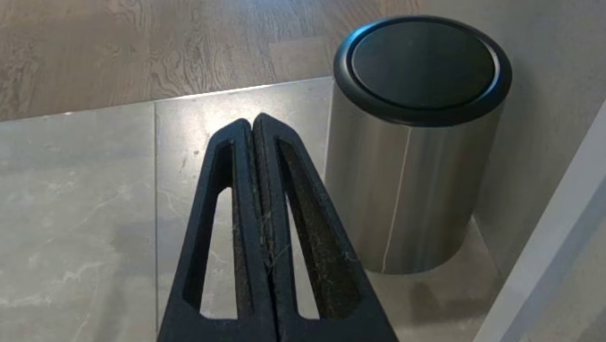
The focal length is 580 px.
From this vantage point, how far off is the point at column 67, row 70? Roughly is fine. Somewhere near 112 centimetres.
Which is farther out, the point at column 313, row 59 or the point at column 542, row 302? The point at column 313, row 59.
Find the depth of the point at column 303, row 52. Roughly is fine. The depth is 116 centimetres.
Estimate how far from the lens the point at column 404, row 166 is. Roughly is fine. Estimated at 69 centimetres.
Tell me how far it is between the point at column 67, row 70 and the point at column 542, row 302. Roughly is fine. approx 100 centimetres
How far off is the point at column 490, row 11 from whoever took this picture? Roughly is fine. I'd say 77 centimetres.
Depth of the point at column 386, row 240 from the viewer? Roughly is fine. It's roughly 80 centimetres from the lens.
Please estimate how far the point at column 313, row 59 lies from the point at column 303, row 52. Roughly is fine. Looks like 3 centimetres.
